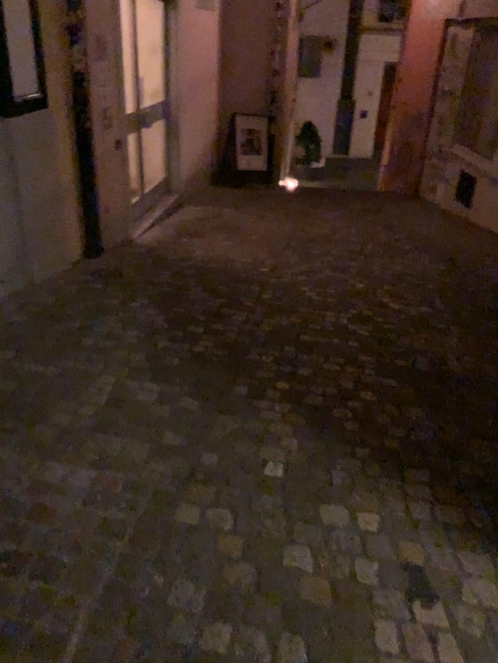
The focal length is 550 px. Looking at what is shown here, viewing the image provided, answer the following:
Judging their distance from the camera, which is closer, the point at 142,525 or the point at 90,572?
the point at 90,572

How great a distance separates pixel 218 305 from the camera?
3725 millimetres

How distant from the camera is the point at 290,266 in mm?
4777

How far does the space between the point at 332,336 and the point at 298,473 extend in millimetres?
1475

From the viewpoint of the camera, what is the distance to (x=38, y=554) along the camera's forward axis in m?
1.58

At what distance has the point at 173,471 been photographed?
2016 millimetres

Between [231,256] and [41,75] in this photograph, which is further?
[231,256]

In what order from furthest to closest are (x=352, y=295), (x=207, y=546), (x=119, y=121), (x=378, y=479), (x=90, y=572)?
(x=119, y=121), (x=352, y=295), (x=378, y=479), (x=207, y=546), (x=90, y=572)

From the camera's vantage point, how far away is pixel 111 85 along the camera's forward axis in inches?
174

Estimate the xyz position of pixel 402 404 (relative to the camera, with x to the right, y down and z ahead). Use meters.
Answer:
(0.73, 0.38, 2.63)

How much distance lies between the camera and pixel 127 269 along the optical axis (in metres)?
4.32

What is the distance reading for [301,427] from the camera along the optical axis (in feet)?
7.78

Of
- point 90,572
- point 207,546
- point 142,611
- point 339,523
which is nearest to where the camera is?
point 142,611

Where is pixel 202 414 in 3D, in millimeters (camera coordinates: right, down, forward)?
(-198, 391, 2400)

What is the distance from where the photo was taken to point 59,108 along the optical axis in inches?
153

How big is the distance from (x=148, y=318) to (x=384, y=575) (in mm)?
2157

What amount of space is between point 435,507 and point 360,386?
932mm

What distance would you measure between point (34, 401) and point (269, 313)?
1754 mm

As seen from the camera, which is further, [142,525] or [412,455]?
[412,455]

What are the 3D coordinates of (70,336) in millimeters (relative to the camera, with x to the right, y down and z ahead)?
(-962, 67, 2992)

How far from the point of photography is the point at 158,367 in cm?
275

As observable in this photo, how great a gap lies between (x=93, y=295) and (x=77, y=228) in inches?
35.6

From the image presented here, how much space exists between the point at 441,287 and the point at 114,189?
113 inches
